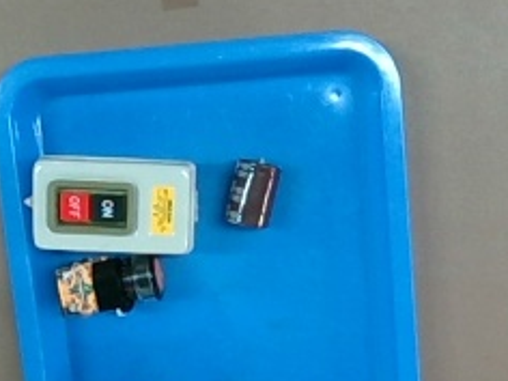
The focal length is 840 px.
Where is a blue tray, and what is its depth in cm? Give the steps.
Pixel: (278, 341)
Edges: (15, 307), (412, 272)
Apparent size = sqrt((412 - 15)**2 + (307 - 272)**2) = 399 px
Physical size ~ 26.2 cm
Depth = focal length * physical size / apparent size = 840 * 26.2 / 399 = 55.2 cm
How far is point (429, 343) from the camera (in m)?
0.59
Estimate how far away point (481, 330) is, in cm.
59.0
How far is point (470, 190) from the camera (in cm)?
57.4
